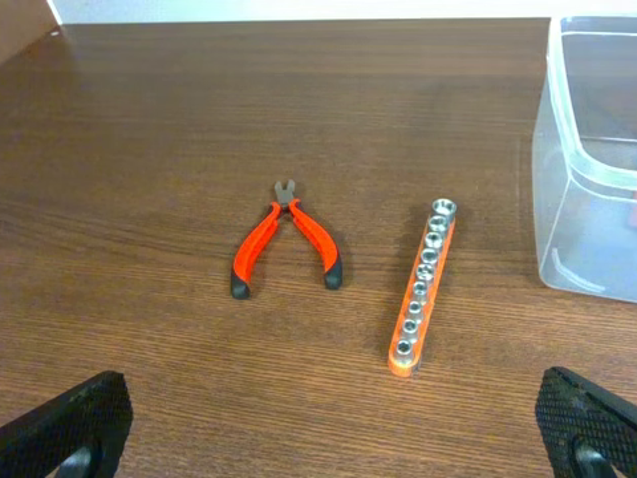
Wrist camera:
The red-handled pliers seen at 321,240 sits 28.9 cm from the camera.
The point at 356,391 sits 22.9 cm from the camera.
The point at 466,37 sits 49.5 cm from the camera.
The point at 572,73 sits 30.9 cm from the camera.
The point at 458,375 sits 22.7 cm from the camera.
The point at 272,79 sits 47.6 cm from the camera.
